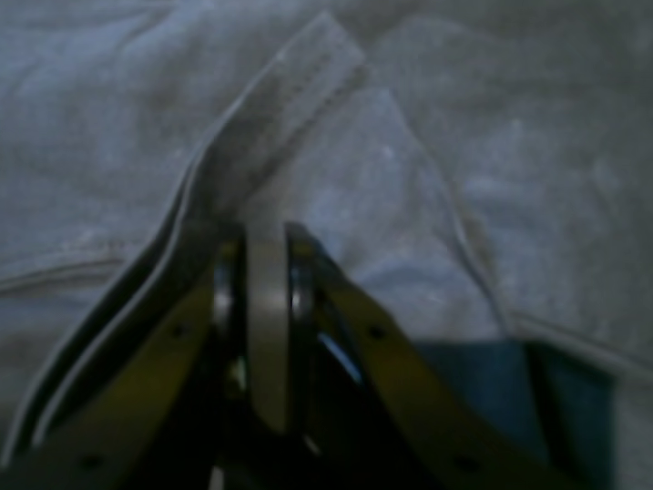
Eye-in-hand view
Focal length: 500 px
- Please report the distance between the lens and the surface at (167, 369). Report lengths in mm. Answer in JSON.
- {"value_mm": 72}
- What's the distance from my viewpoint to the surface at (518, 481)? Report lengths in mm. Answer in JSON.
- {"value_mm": 56}
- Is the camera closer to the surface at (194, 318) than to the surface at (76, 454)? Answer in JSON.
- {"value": false}
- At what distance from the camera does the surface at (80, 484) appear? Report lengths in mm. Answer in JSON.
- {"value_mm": 50}
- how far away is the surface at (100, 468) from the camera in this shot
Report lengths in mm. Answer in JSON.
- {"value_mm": 52}
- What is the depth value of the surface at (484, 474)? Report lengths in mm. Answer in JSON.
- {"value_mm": 57}
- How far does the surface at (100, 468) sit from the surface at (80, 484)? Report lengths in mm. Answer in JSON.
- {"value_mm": 3}
